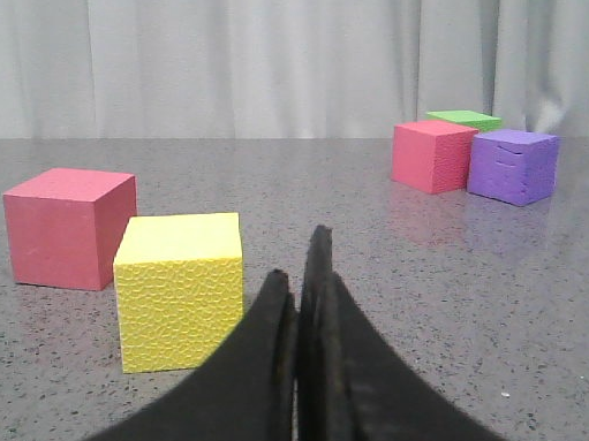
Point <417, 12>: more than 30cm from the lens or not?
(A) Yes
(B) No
(A)
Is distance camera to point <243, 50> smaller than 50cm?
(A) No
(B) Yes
(A)
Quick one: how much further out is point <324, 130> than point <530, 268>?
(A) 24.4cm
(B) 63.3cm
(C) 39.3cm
(C)
